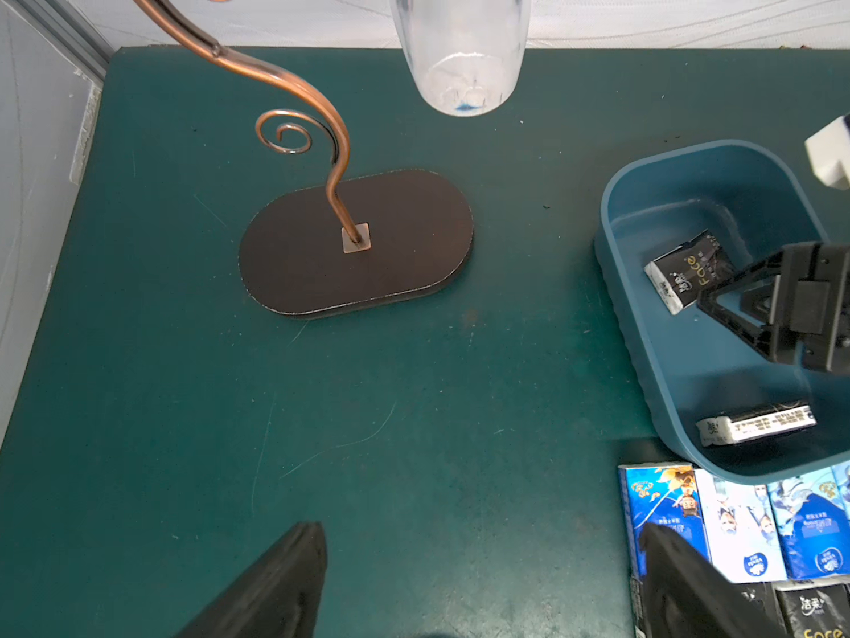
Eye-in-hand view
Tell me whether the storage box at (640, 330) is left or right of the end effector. right
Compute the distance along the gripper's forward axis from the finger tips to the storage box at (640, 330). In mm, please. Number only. 186
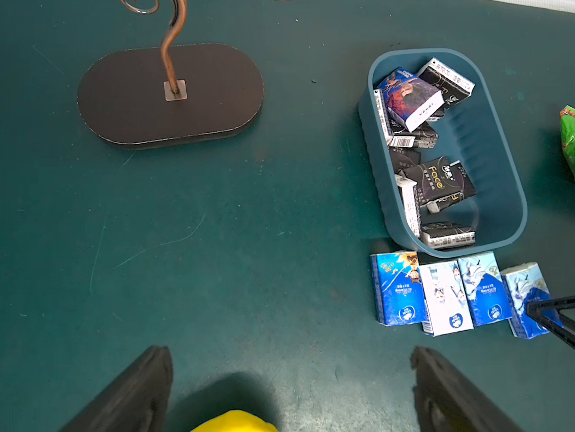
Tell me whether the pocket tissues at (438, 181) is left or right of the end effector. right
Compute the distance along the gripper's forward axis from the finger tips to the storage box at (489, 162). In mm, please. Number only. 282
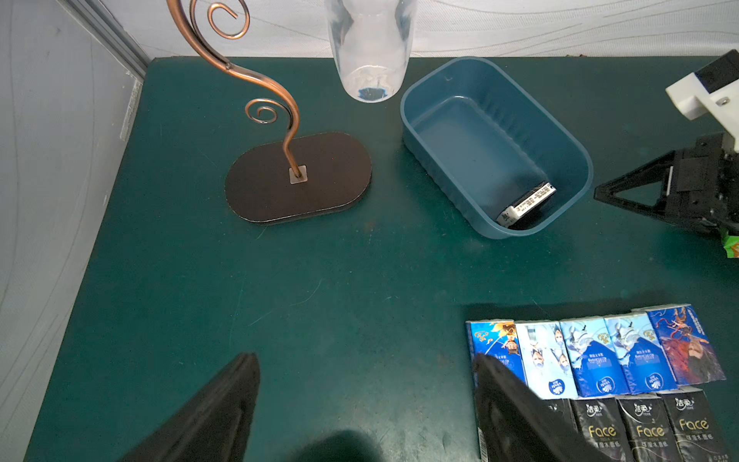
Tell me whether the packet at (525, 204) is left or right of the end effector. right
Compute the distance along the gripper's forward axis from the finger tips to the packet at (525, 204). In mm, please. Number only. 243
